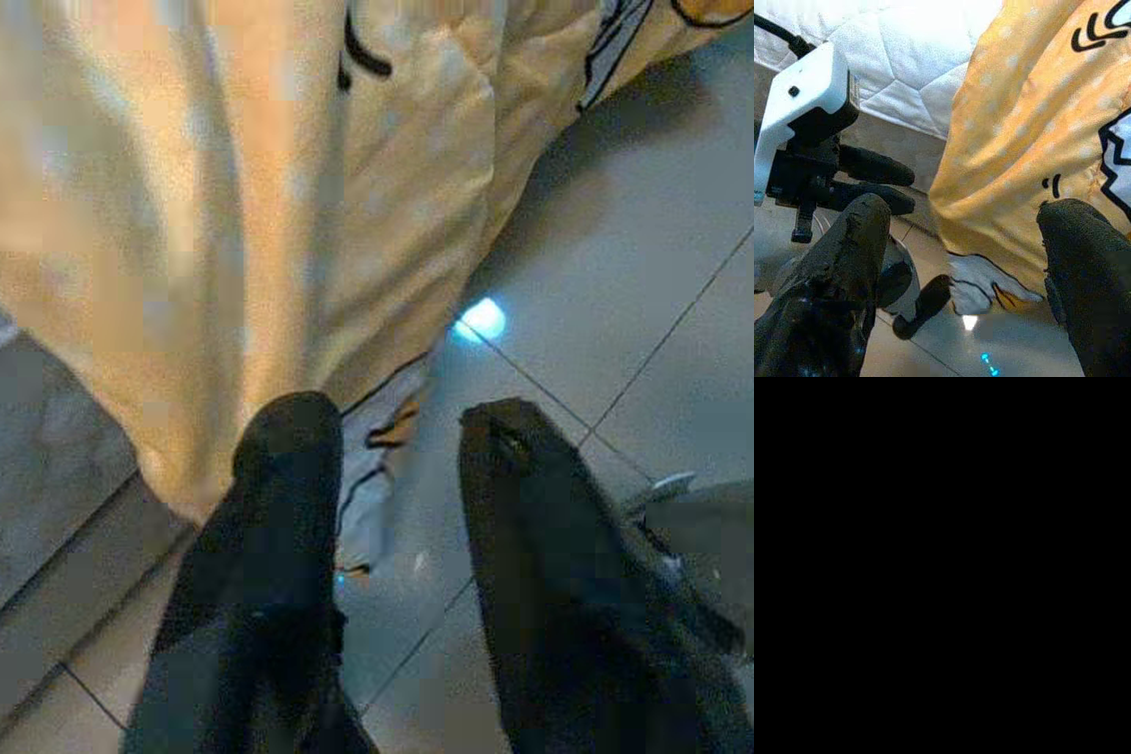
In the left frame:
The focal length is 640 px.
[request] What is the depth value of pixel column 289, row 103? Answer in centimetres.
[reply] Pixel column 289, row 103 sits about 16.0 centimetres away.
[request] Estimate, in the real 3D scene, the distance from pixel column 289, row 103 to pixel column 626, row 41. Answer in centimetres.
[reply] Around 32.0 centimetres.
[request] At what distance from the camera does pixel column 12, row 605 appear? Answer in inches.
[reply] Pixel column 12, row 605 sits about 15.8 inches away.
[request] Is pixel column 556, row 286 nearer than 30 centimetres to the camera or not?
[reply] no
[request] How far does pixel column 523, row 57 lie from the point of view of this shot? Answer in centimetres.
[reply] 31.9 centimetres, roughly.
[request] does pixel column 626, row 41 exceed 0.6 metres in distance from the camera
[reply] no
